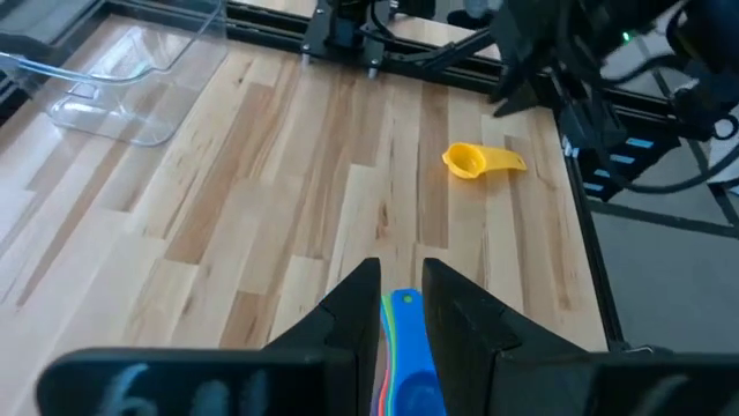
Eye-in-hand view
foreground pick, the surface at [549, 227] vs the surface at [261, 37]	the surface at [549, 227]
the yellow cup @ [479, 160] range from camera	51 cm
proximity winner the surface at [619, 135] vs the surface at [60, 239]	the surface at [619, 135]
